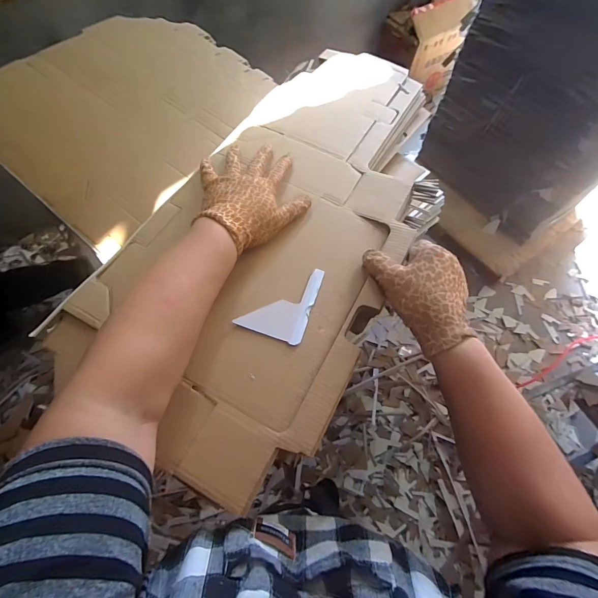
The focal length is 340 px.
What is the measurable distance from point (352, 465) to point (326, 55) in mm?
1291

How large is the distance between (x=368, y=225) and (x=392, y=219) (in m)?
0.030

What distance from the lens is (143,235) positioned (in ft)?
1.336

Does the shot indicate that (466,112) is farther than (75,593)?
Yes

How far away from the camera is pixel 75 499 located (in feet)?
0.646

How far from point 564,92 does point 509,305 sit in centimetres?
91.9

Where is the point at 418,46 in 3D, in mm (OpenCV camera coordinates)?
(762, -1606, 2184)

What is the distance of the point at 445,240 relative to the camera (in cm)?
182.7

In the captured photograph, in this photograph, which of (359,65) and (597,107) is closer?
(359,65)

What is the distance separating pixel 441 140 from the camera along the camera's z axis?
5.886 feet

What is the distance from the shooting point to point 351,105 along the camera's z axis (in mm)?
549

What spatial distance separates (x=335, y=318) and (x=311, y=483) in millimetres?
1141

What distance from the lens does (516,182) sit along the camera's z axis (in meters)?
1.607

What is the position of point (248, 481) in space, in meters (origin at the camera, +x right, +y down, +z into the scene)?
(-0.044, 0.161, 0.302)

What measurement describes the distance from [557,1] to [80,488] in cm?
178.7

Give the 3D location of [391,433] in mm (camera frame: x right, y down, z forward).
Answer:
(373, 540, 1379)

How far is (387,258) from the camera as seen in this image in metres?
0.364

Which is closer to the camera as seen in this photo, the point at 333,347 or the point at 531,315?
the point at 333,347

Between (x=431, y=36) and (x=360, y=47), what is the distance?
1.542 ft

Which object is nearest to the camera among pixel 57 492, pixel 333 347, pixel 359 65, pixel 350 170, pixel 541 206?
pixel 57 492

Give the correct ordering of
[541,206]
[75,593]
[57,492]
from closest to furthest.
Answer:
[75,593], [57,492], [541,206]

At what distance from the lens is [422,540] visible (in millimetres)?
1200

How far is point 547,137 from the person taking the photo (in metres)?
1.404
